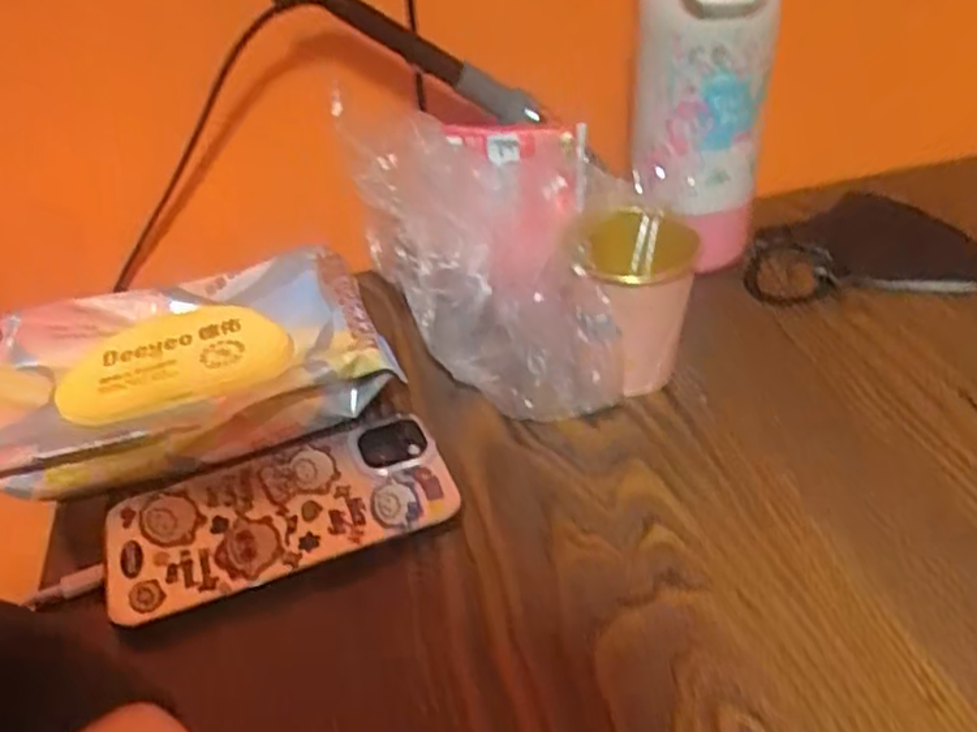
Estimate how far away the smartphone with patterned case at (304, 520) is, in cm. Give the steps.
Edge pixels: (105, 573), (444, 459)
True size ≈ 16.0 cm
Apparent size = √((444 − 105)² + (573 − 459)²) = 358 px
Focal length ≈ 810 px
Distance from the camera = focal length × true size ÷ apparent size = 810 × 16.0 ÷ 358 = 36.2 cm
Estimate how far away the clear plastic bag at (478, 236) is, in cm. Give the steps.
Edge pixels: (524, 136), (522, 420)
True size ≈ 15.0 cm
Apparent size = √((524 − 522)² + (420 − 136)²) = 284 px
Distance from the camera = focal length × true size ÷ apparent size = 810 × 15.0 ÷ 284 = 42.8 cm
